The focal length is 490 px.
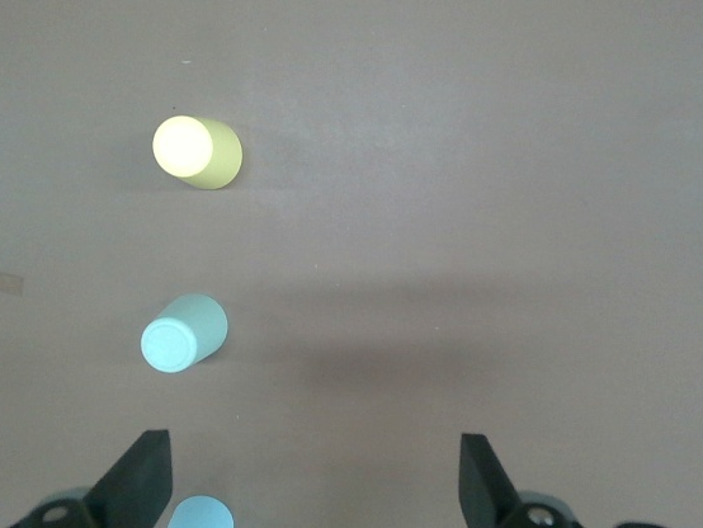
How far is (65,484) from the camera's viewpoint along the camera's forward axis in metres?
0.594

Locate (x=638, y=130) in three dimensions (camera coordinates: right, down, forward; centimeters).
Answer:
(31.5, -14.7, 53.3)

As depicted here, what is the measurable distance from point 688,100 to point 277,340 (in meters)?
0.527

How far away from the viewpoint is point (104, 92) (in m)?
0.535

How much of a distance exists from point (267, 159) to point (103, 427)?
0.374 metres

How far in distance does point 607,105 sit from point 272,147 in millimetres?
368

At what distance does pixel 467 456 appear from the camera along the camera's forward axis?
0.139 metres

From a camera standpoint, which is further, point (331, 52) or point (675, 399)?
point (675, 399)

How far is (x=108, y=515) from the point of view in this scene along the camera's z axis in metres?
0.113

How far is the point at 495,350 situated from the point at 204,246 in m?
0.353

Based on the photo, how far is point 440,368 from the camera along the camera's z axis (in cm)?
57.0

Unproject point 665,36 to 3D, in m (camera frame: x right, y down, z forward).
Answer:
(0.336, -0.244, 0.520)

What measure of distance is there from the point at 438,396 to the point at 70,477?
0.457 metres

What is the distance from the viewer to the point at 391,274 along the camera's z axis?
1.826 feet

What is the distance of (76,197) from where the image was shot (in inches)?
21.65

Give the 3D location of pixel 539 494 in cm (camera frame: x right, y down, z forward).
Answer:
(22.2, 27.2, 57.4)

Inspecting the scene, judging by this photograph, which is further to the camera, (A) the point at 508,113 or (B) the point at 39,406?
(B) the point at 39,406

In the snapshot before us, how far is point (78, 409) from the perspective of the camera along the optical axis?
0.582 m

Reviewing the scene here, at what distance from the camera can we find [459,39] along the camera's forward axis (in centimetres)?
52.4

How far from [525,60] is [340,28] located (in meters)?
0.202

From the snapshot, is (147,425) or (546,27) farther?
(147,425)
